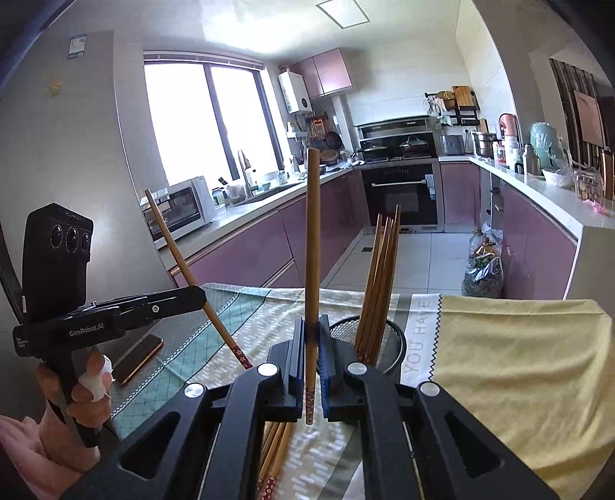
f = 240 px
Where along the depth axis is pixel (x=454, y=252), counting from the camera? approx. 180.6 cm
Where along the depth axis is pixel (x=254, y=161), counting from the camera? approx. 209.4 cm
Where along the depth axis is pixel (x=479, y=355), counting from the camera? approx. 23.0 cm
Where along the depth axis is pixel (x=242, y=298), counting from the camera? approx. 52.1 cm
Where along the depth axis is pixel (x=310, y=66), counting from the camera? approx. 206.7 cm
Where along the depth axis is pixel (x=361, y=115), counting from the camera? approx. 240.9 cm
